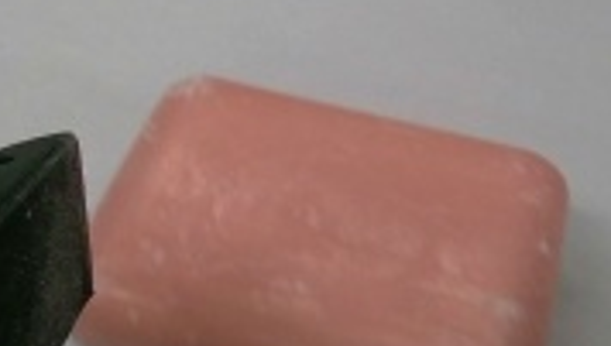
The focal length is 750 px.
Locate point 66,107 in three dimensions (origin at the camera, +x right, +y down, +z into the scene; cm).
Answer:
(-5.6, -1.5, 17.6)

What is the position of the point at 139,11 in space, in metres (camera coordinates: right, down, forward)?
(-0.043, -0.042, 0.192)

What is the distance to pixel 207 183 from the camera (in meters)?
0.130

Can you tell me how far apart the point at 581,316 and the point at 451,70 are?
0.211 ft

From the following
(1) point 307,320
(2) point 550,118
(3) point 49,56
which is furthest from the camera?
(3) point 49,56

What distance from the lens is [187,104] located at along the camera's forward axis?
0.139m

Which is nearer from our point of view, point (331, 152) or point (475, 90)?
point (331, 152)

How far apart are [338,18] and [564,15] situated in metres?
0.056

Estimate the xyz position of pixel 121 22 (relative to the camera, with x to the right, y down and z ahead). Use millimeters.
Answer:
(-47, -39, 191)

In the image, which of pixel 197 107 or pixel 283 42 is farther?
pixel 283 42

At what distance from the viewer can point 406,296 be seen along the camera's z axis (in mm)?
116

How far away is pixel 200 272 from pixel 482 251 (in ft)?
0.148

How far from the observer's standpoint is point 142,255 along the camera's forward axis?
12.4 cm

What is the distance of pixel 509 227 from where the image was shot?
0.399 feet

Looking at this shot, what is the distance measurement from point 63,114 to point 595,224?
0.395ft

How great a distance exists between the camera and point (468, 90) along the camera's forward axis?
0.562ft

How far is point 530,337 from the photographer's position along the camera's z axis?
4.51 inches

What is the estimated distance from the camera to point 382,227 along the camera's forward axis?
123 mm

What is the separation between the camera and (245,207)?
0.416 feet

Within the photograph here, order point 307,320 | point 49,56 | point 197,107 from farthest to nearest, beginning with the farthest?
point 49,56 → point 197,107 → point 307,320

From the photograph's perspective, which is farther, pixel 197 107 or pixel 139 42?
pixel 139 42

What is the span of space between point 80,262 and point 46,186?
0.013m

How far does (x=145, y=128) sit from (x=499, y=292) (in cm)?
7.0
